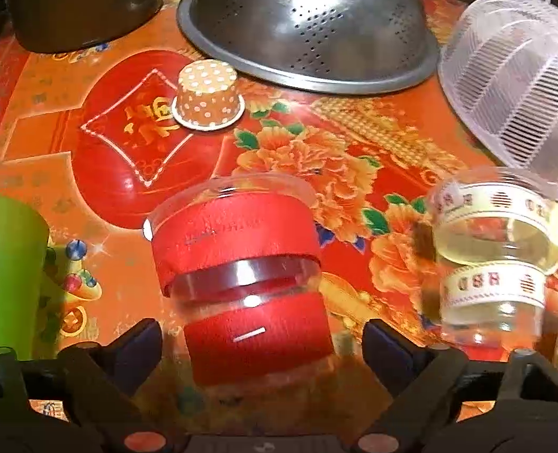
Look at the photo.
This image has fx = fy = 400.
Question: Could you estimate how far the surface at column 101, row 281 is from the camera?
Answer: Somewhere near 193 mm.

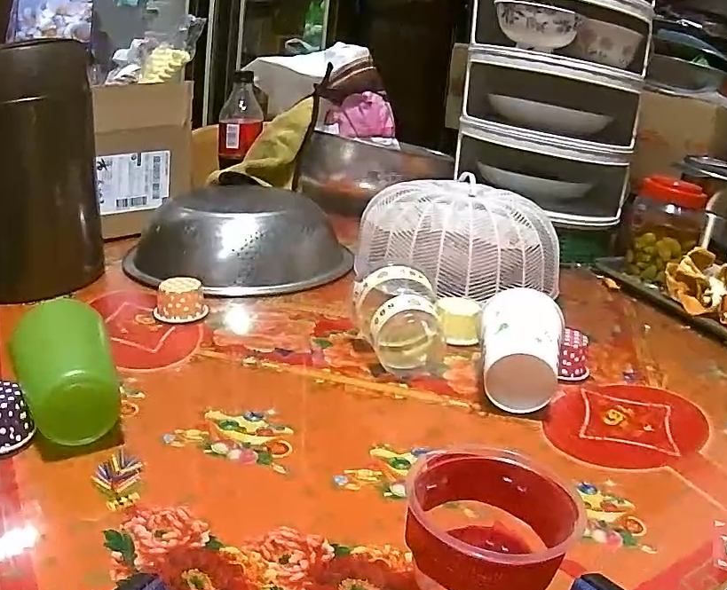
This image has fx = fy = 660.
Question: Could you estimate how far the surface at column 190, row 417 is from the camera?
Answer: Somewhere near 433 mm.

